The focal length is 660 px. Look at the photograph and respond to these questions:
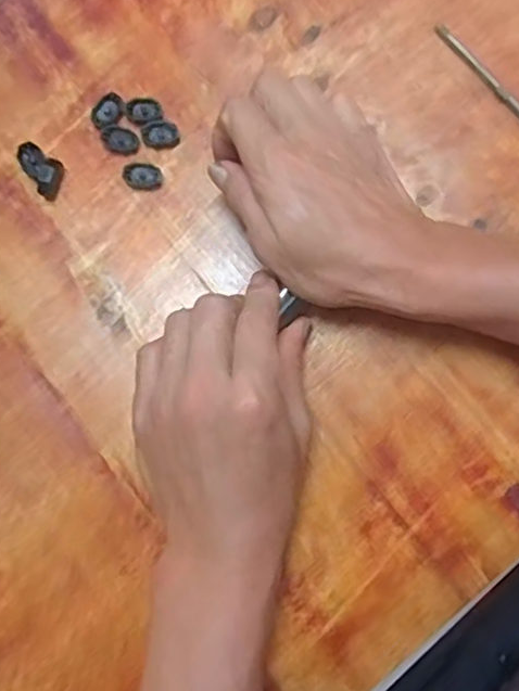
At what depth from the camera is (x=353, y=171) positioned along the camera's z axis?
340mm

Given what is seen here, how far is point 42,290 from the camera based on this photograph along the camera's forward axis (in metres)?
0.385

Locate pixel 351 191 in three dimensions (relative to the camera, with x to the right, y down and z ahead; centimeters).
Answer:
(4.7, -7.9, 33.3)

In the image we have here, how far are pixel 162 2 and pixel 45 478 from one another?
293 millimetres

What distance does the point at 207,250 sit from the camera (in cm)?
38.7

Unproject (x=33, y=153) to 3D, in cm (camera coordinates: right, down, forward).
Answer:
(-13.3, -11.3, 39.1)

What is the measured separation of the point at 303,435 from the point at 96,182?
194 mm

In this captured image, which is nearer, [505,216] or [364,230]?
[364,230]

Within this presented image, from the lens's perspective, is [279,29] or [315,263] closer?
[315,263]

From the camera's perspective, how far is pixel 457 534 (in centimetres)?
36.1

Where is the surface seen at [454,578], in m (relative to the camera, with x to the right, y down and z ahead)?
(0.105, 0.125, 0.359)

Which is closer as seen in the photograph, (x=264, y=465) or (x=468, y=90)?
(x=264, y=465)

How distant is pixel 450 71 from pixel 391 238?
0.449 feet

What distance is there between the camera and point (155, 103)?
1.283 ft

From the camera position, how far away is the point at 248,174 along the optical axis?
13.45 inches

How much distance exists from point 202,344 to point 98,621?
0.168 m

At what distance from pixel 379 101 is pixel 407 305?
14.6 cm

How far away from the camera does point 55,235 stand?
15.33 inches

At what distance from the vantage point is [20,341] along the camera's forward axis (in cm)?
38.2

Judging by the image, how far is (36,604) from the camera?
1.212ft

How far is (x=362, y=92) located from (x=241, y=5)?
93 millimetres

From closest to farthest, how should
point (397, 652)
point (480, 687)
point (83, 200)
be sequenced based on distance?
point (397, 652) < point (83, 200) < point (480, 687)

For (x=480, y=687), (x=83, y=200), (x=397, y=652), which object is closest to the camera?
(x=397, y=652)
